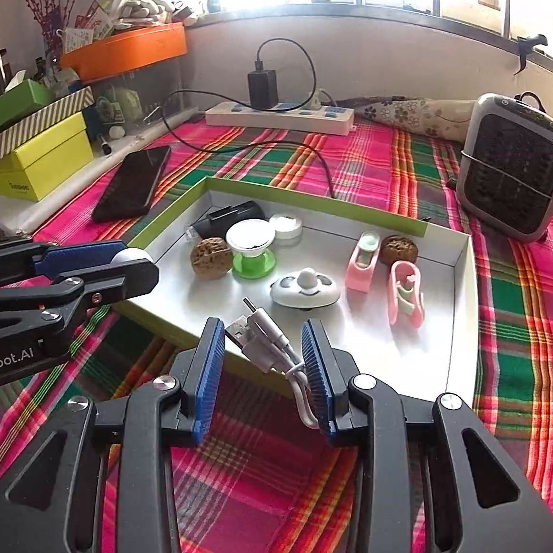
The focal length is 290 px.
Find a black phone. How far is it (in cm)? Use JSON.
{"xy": [128, 195], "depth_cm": 31.8}
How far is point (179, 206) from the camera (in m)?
0.251
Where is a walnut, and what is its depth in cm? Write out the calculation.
Location: (210, 255)
Endpoints: (193, 270), (228, 246)
Apparent size = √((228 − 193)² + (270 − 246)²) = 42 px
Physical size ≈ 3.1 cm
Depth = focal length × physical size ÷ apparent size = 290 × 3.1 ÷ 42 = 21.4 cm
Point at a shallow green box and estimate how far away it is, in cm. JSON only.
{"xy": [30, 95], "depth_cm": 27.8}
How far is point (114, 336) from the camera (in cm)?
19.2
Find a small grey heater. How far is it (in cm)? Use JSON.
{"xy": [496, 179], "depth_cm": 20.8}
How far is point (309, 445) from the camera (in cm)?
13.2
